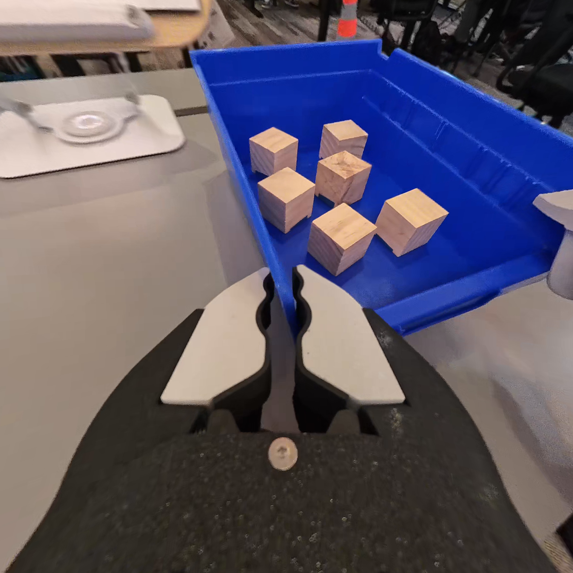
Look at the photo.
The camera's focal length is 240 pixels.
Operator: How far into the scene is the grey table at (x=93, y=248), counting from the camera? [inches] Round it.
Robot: 9
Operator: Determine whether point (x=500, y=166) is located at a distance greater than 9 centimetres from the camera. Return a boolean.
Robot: true
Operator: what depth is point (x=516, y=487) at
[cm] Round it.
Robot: 16
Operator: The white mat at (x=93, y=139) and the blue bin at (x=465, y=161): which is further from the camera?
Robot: white mat
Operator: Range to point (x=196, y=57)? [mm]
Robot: 224
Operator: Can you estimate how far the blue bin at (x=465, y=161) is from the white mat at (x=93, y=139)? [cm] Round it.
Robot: 43
